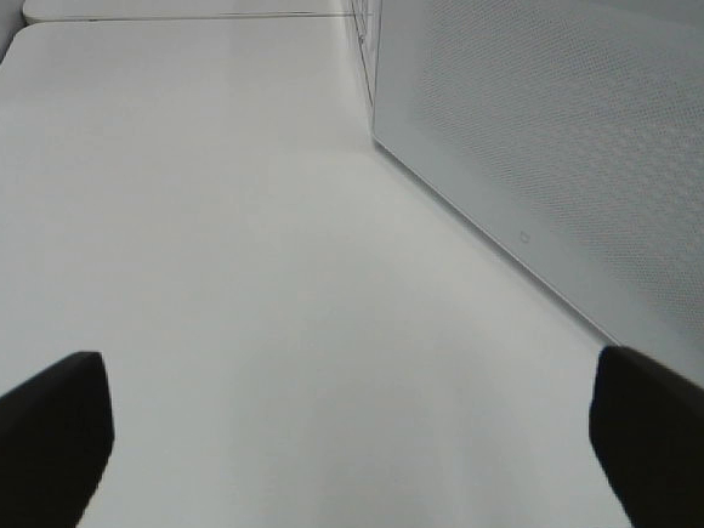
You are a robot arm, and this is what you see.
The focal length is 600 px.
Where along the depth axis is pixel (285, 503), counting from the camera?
13.3 in
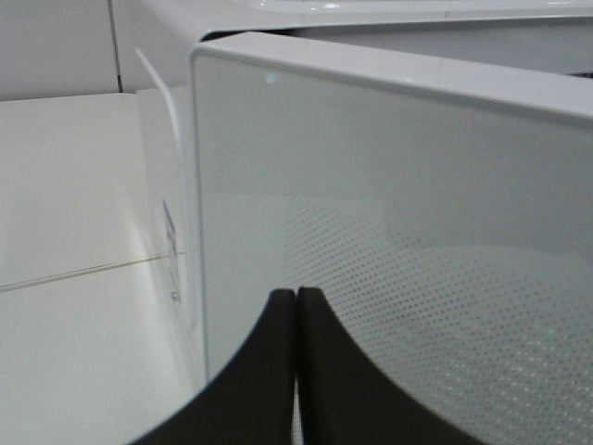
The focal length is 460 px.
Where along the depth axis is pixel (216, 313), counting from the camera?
8.1 in
